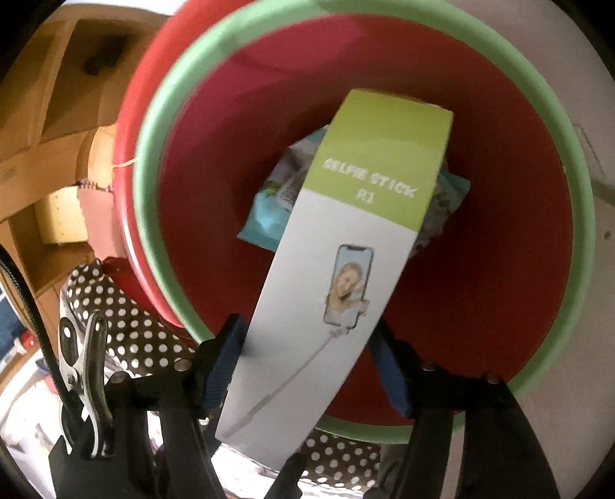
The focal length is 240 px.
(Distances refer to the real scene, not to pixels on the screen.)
[request] Next, the distance between the spot at pixel (138, 324) and the spot at pixel (293, 423).
[reply] 77.5cm
[request] Next, the distance between the spot at pixel (314, 246) and the spot at pixel (290, 366).
[reply] 5.6cm
[request] Next, the distance between the spot at pixel (432, 422) and the spot at pixel (346, 280).
[reply] 6.4cm
